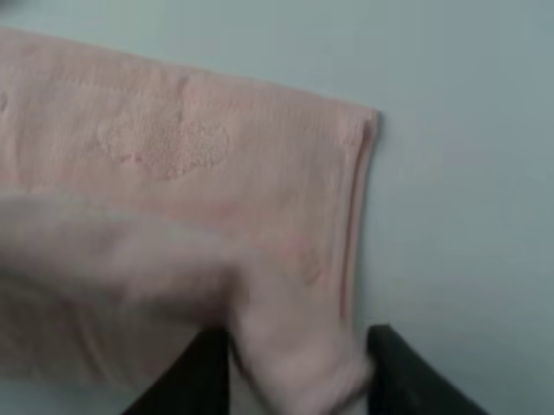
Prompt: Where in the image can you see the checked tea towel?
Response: I can't tell, because I don't see any checked tea towel.

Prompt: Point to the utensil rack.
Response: There isn't a utensil rack in this view.

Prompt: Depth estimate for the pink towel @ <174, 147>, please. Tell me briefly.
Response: Its depth is about 0.212 m.

